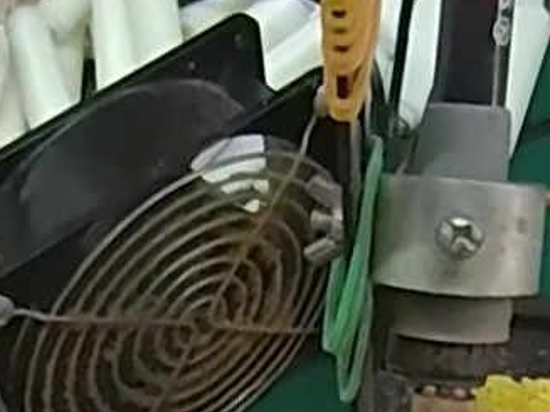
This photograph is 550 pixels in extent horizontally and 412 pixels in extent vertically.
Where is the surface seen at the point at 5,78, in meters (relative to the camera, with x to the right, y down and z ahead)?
(-0.099, -0.047, 0.376)

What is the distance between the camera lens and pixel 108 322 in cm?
26.4

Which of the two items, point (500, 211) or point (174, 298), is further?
point (174, 298)

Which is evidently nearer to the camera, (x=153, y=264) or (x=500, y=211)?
(x=500, y=211)

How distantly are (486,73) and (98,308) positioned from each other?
11.8cm

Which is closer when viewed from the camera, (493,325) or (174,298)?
(493,325)

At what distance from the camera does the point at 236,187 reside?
0.27 meters

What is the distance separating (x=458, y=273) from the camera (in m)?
0.18

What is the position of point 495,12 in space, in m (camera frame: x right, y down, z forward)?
(0.041, -0.036, 0.191)

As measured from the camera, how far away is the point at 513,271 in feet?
0.59

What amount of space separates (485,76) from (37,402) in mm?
145

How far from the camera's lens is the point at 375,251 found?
188mm

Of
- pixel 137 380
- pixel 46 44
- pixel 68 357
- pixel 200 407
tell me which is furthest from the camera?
pixel 46 44

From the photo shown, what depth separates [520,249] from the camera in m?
0.18

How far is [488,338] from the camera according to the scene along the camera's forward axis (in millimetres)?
194

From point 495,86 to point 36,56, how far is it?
0.24 m

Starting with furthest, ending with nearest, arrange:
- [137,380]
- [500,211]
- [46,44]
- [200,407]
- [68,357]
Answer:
[46,44] > [200,407] > [137,380] > [68,357] > [500,211]

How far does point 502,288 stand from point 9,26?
0.26 metres

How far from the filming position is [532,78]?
420 millimetres

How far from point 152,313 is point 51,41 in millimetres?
164

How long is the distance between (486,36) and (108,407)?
156 mm

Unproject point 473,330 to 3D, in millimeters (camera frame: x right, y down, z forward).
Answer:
(38, 24, 193)

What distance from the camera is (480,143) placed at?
0.628ft
